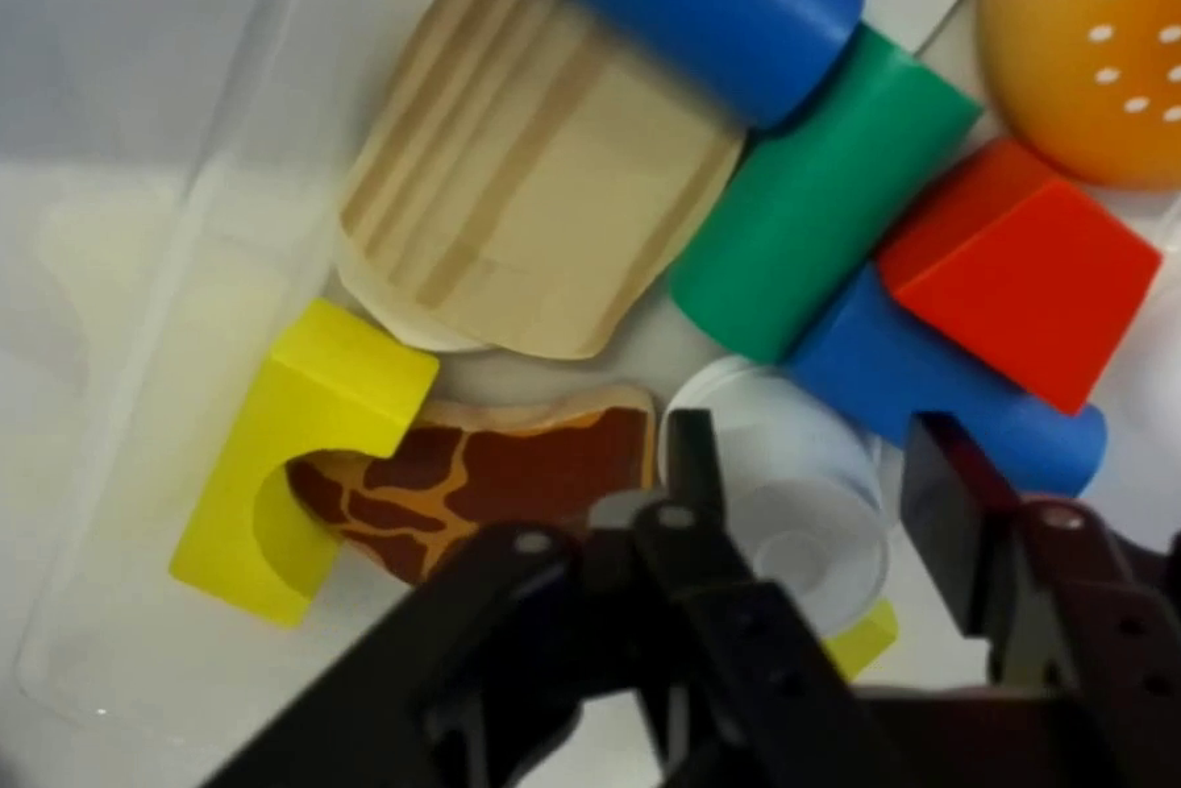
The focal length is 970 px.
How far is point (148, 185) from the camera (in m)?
0.20
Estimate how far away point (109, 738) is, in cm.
27.1
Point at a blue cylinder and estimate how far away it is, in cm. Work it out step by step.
Pixel: (874, 363)
Edges: (822, 316), (1085, 485)
Size in the image = √((1085 − 822)² + (485 − 316)²) = 313 px
True size ≈ 6.1 cm
Distance = focal length × true size ÷ size in the image = 970 × 6.1 ÷ 313 = 18.9 cm
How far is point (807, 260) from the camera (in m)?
0.18
